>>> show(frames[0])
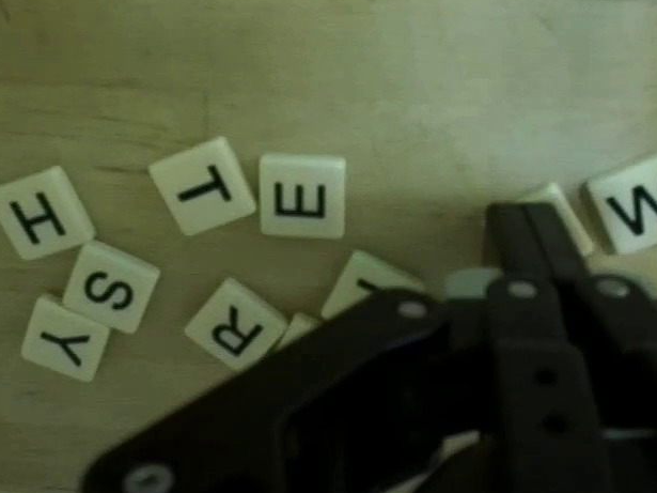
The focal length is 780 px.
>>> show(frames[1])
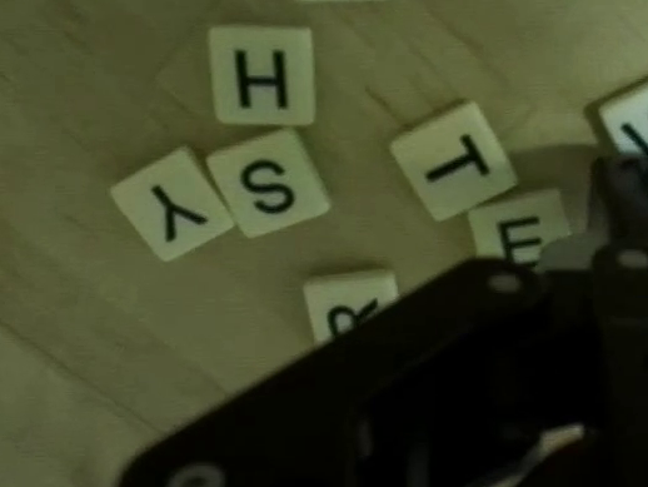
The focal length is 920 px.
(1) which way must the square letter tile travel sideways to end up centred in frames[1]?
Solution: Left
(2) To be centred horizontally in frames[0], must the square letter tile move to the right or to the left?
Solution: Right
